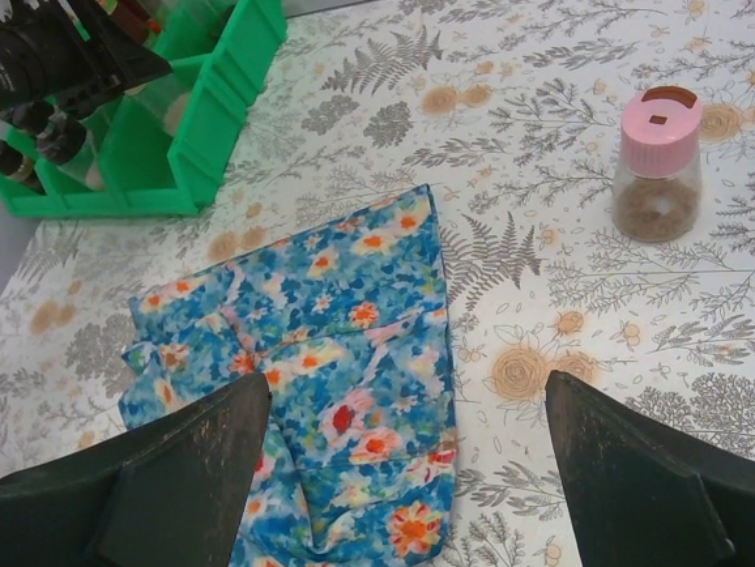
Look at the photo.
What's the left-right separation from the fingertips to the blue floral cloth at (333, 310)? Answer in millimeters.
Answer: left 70
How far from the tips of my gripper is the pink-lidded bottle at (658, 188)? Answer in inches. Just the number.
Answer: 11.0
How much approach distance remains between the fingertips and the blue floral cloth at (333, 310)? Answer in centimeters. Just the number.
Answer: 22.9
